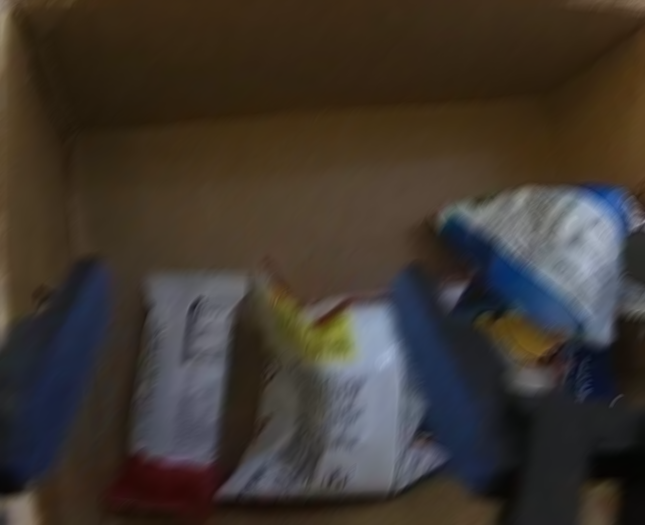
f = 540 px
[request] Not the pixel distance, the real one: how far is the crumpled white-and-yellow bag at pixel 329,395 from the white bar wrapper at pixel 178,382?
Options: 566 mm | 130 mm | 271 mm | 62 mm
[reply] 62 mm
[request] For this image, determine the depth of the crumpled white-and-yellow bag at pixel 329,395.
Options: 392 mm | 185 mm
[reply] 185 mm
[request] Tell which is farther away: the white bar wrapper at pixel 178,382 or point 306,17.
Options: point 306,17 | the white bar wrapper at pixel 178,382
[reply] the white bar wrapper at pixel 178,382
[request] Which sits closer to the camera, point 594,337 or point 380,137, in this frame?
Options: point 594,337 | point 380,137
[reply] point 594,337
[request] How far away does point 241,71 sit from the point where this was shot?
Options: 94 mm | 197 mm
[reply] 197 mm
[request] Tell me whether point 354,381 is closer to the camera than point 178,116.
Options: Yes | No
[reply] Yes
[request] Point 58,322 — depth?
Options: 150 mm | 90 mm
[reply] 90 mm
